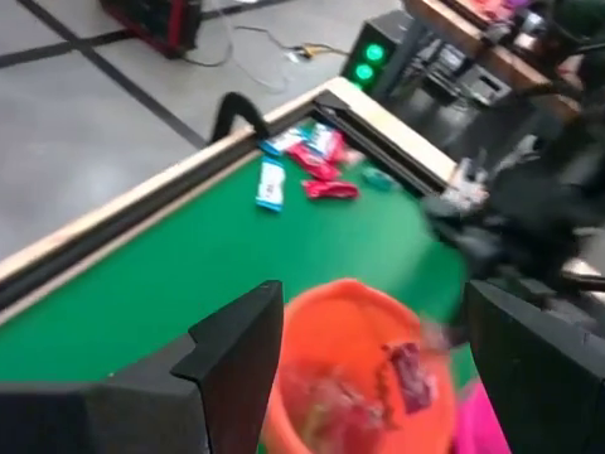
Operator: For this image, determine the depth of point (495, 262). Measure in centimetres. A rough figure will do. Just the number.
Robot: 29
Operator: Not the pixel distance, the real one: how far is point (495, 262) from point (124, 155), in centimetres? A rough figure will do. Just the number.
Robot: 164
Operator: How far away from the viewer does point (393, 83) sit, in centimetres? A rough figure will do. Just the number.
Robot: 199
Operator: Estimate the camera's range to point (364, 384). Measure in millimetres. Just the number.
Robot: 416
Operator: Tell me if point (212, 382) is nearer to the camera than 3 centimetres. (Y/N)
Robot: N.
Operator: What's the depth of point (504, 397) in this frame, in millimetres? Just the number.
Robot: 81
